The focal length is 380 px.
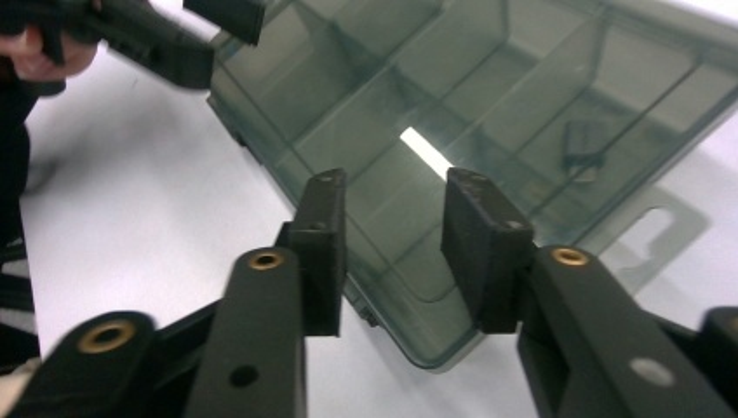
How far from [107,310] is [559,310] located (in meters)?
0.241

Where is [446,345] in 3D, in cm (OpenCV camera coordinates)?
(2.1, 3.7, 10.3)

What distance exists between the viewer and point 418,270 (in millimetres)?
114

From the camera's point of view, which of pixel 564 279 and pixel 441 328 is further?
pixel 441 328

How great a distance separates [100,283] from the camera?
0.227m

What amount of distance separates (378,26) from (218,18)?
0.079 meters

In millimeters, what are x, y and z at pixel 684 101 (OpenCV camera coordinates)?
(95, -32, 113)

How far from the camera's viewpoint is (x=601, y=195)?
0.353 feet

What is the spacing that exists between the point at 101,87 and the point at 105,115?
0.038 m

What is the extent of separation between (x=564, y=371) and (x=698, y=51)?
0.381 feet

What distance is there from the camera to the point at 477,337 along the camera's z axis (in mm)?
106

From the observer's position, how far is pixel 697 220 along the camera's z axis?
103mm

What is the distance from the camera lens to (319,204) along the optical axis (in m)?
0.088

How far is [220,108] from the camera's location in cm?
18.6

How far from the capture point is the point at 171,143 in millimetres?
255

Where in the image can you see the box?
(488, 105)

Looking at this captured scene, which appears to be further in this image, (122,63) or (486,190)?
(122,63)
